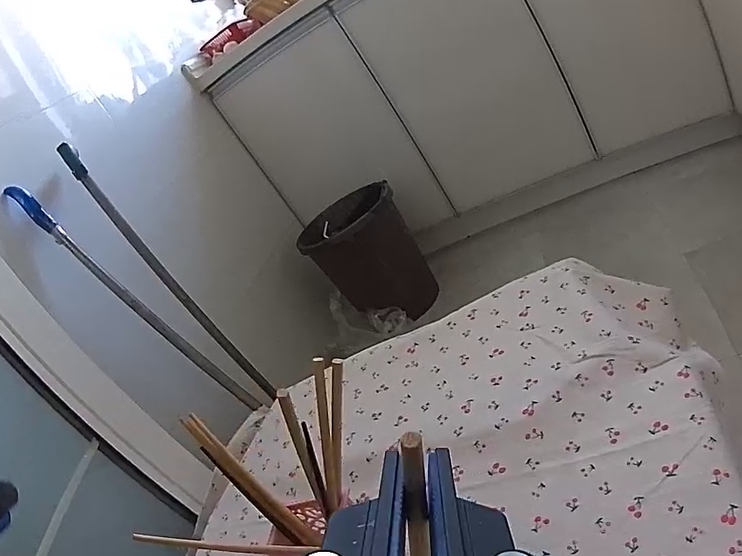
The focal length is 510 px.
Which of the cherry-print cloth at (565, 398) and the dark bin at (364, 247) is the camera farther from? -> The dark bin is the more distant one.
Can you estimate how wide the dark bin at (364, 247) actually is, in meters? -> Somewhere near 0.214 m.
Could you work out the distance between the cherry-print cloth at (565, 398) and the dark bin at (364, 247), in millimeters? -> ~729 mm
